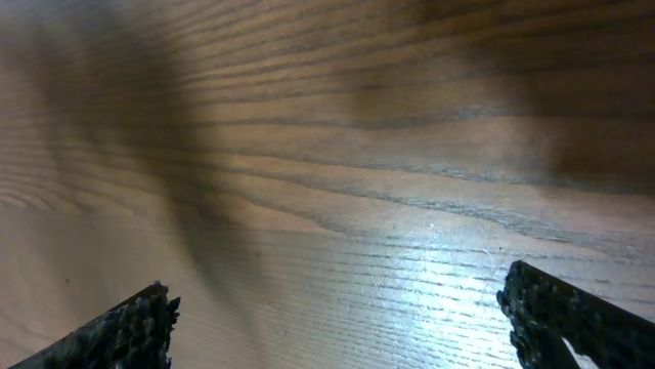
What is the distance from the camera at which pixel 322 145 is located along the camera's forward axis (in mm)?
159

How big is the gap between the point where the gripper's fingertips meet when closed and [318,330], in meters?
0.105

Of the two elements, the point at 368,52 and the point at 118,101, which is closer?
the point at 368,52

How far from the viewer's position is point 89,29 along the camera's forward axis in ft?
0.765

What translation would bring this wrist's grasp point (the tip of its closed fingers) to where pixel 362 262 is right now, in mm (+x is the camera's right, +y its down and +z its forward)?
(19, 4, 68)

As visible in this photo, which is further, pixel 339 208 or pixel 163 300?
pixel 339 208

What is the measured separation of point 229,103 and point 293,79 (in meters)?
0.044

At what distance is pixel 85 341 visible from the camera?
0.214 ft

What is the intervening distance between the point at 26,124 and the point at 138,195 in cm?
18.2

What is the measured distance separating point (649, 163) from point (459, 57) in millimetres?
68

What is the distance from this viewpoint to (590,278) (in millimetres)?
116

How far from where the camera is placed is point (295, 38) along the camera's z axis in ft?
0.502

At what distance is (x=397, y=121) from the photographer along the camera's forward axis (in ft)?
0.454

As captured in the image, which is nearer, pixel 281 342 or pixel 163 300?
pixel 163 300

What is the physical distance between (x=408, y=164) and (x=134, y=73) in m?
0.191

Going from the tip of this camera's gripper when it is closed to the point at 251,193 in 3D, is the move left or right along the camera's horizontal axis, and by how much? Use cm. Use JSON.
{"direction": "left", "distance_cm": 4.1}

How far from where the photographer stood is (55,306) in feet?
1.309

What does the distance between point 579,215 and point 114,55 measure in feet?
0.906

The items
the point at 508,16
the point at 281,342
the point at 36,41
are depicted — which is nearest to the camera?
the point at 508,16

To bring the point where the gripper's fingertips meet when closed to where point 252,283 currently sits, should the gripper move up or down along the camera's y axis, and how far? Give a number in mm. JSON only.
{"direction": "down", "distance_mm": 27}

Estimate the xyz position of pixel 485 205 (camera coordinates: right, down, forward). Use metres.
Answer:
(0.062, 0.009, 0.128)

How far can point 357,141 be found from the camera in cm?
14.9

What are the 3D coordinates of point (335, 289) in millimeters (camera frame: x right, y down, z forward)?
(6, 56, 175)

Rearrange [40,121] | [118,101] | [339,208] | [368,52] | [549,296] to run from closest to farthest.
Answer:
[549,296]
[368,52]
[339,208]
[118,101]
[40,121]

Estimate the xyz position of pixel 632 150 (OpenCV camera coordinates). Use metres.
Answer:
(0.097, -0.010, 0.103)

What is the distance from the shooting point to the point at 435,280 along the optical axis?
0.478 ft
